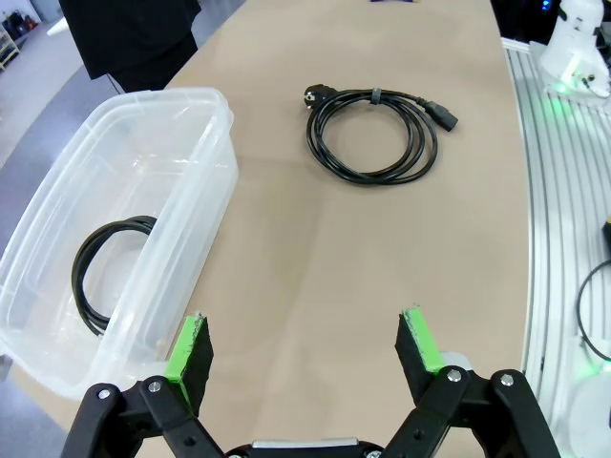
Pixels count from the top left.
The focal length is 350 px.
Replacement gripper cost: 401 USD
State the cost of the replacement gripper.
401 USD

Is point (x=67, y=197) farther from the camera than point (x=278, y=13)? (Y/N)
N.

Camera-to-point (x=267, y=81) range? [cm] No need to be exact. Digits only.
52

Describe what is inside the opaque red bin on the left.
The bin on the left is actually clear, not opaque red, and it has a looped black cable in it.

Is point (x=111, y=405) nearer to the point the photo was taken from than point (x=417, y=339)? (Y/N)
Y.

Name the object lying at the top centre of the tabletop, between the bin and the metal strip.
It is a coiled black power cord with a plug on one end and a connector on the other.

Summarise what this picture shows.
A black gripper with green-tipped fingers reaches over a tan work surface holding a coiled power cord and a clear plastic bin with another cable, with ribbed metal and white equipment on the right.

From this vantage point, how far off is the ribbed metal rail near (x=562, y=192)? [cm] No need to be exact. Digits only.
51

